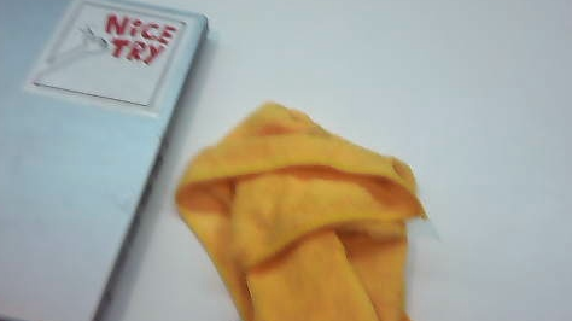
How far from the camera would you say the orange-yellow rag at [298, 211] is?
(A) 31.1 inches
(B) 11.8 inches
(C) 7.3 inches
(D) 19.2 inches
(B) 11.8 inches
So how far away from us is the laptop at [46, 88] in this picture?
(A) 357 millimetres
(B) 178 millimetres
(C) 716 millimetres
(A) 357 millimetres
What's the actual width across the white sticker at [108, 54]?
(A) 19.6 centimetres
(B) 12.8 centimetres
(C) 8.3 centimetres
(C) 8.3 centimetres
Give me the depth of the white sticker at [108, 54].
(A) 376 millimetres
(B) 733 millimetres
(A) 376 millimetres
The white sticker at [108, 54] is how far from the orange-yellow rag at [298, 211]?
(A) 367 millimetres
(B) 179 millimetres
(B) 179 millimetres
